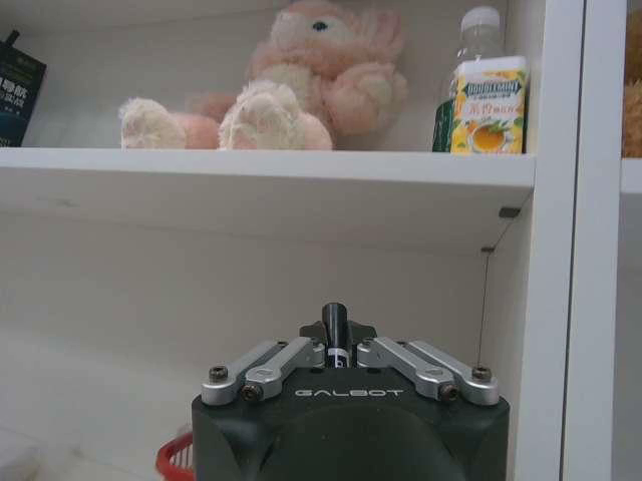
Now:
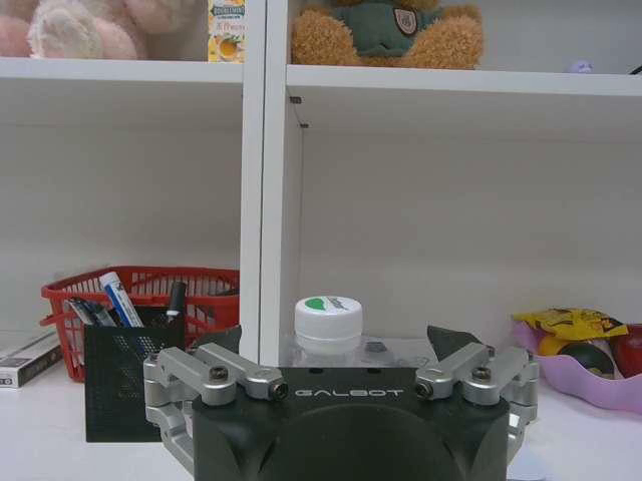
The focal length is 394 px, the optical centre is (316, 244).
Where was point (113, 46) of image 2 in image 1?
[315, 139]
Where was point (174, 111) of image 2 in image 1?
[367, 225]
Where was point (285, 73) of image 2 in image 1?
[619, 172]
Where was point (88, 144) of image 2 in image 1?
[246, 256]
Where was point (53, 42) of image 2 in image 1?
[247, 133]
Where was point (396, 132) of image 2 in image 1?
out of view
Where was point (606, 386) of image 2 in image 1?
out of view
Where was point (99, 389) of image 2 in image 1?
out of view
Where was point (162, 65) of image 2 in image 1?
[395, 158]
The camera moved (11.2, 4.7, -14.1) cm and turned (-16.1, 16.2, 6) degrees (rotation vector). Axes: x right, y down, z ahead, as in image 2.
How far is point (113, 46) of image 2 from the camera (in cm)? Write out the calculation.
In image 1: (315, 139)
Lens distortion: small
Without the rotation = (315, 139) rotated by (16.1, -16.2, -6) degrees = (172, 5)
Parallax in x = 172 - 113 = 59 px
Pixels from centre = 172 - 316 = -144 px
Depth = (focal length · move right - pixels from centre · move ahead) / parallax = (394 · 11.2 - (-144) · (-14.1)) / 59 = (4412.8 - 2030.4) / 59 = 2382.4 / 59 = 40.4 cm
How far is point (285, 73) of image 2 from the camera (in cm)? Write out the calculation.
In image 1: (619, 172)
Lens distortion: small
Without the rotation = (619, 172) rotated by (16.1, -16.2, -6) degrees = (476, 44)
Parallax in x = 476 - 285 = 191 px
Pixels from centre = 476 - 316 = 160 px
Depth = (focal length · move right - pixels from centre · move ahead) / parallax = (394 · 11.2 - 160 · (-14.1)) / 191 = (4412.8 - (-2256)) / 191 = 6668.8 / 191 = 34.9 cm
